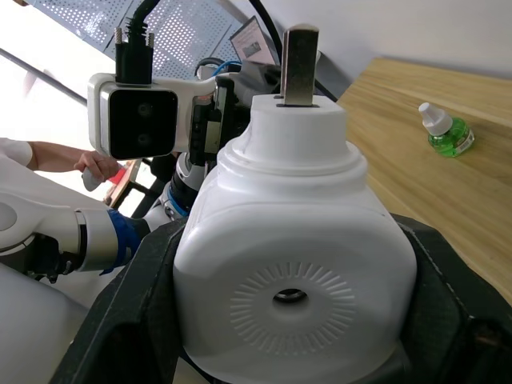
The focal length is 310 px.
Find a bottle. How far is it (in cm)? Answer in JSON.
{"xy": [450, 138], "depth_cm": 41.3}
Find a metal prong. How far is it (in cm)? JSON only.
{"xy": [301, 38], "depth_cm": 6.8}
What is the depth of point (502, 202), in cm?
35.9
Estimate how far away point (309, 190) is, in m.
0.067
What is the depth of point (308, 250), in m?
0.065
